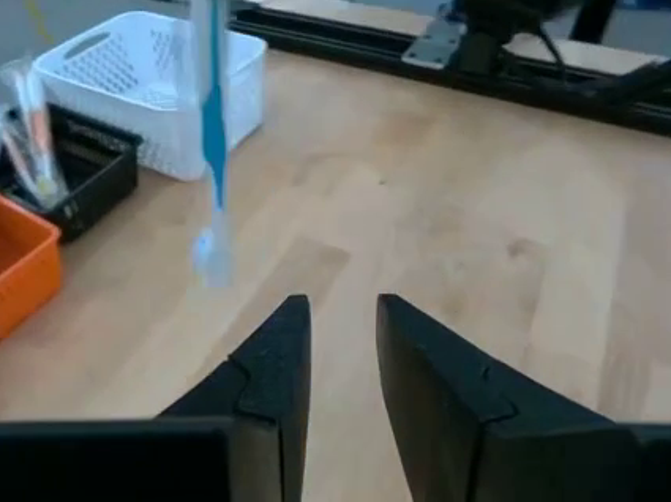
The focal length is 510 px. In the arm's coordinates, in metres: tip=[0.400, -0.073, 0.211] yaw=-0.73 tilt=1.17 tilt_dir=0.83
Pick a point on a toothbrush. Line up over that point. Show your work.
Toothbrush: pixel (209, 19)
Spot straight below the gripper: below the image
Offset right in the image ≈ -0.040 m
Offset up in the image ≈ 0.116 m
Image right, in the arm's axes = (cos(yaw), sin(yaw)) = (cos(-0.73), sin(-0.73)) = (0.745, -0.667)
Image up, in the arm's axes = (-sin(yaw), cos(yaw)) = (0.667, 0.745)
Move = offset right × image right + offset up × image up = -0.040 × (0.745, -0.667) + 0.116 × (0.667, 0.745) = (0.048, 0.113) m
Goal = tip + move = (0.400, -0.073) + (0.048, 0.113) = (0.448, 0.040) m
Distance to move = √(0.048² + 0.113²) = 0.123 m
Lined up already (within 0.02 m)? 0.123 ≥ 0.02, so no
